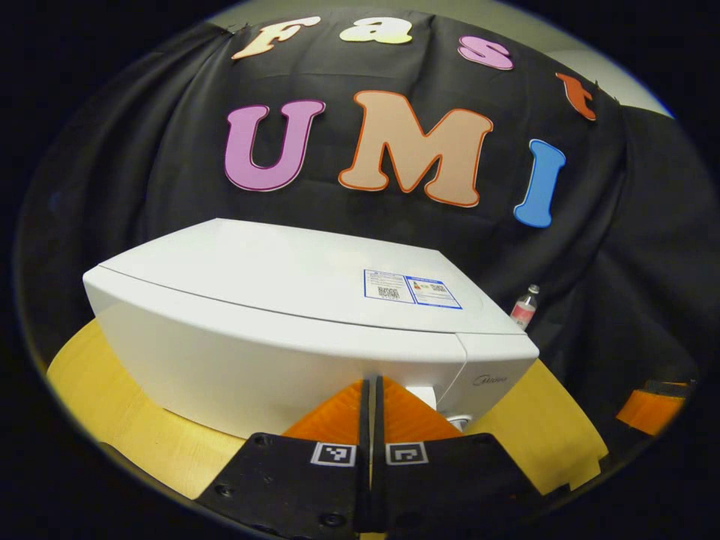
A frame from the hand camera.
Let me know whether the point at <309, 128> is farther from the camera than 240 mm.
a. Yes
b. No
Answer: a
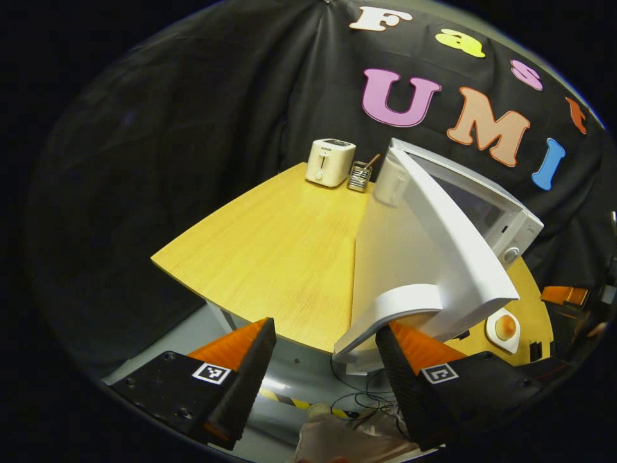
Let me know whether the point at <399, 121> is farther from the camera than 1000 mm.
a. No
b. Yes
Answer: a
